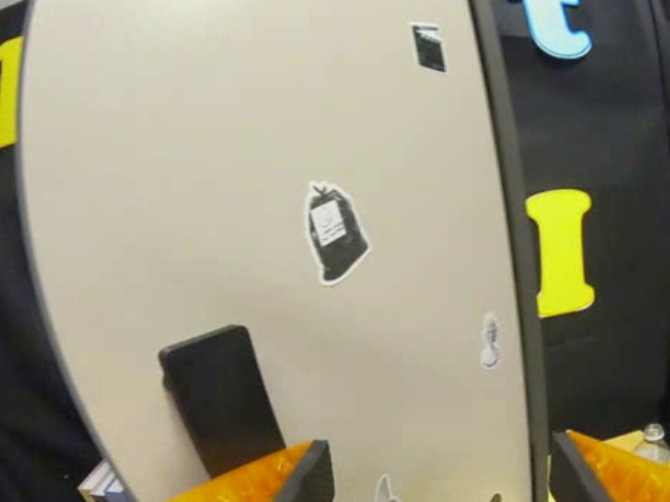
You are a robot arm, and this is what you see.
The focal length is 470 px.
- What is the distance between the camera and pixel (540,178)? A rough figure will do.
- 949 millimetres
- What is the distance between the camera and pixel (628,332)? A rough figure will do.
- 990 millimetres
- What is the distance between the camera and pixel (526,164)? A rough figure will do.
- 945 millimetres
- What is the distance between the camera and pixel (512,52)? A rough figure will do.
- 918 millimetres
- What is the distance between the camera and the small box at (109,495)? A rough figure will do.
- 514 millimetres
- What is the distance between the camera and pixel (557,297)? A rough figure will do.
- 973 millimetres
- i need the depth for pixel (51,388)
A rough figure will do.
- 786 millimetres
- Is pixel (61,420) less than 1200 millimetres out from the lens? Reply YES or NO.
- YES
